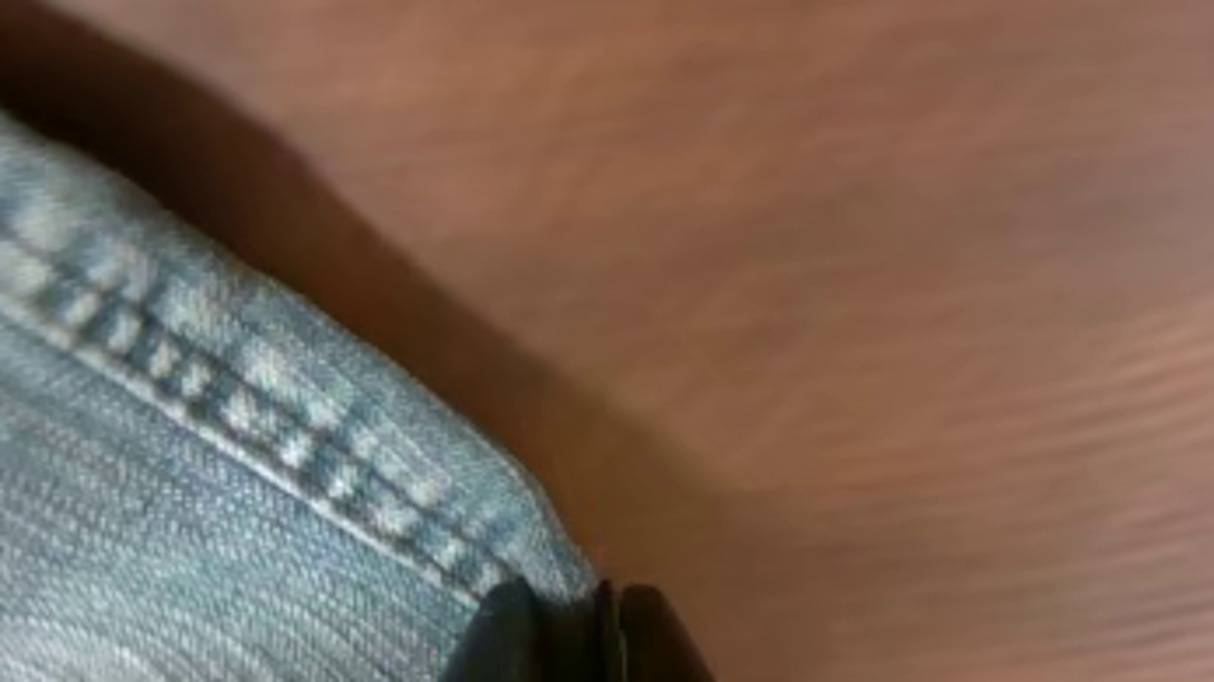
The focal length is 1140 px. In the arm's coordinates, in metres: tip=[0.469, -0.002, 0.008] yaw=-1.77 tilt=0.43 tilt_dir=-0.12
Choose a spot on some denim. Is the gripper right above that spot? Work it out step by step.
Denim: at (1, 543)
Going straight down, the gripper lands at: (597, 584)
Gap right in the image ≈ -0.059 m
Gap up in the image ≈ 0.002 m
Image right, in the arm's axes = (cos(yaw), sin(yaw)) = (cos(-1.77), sin(-1.77)) = (-0.198, -0.980)
Image up, in the arm's axes = (-sin(yaw), cos(yaw)) = (0.980, -0.198)
Move = gap right × image right + gap up × image up = -0.059 × (-0.198, -0.980) + 0.002 × (0.980, -0.198) = (0.014, 0.057) m
New position = tip + move = (0.469, -0.002) + (0.014, 0.057) = (0.483, 0.055) m
Distance to move = √(0.014² + 0.057²) = 0.059 m
Lined up (within 0.02 m)? 0.059 ≥ 0.02, so no
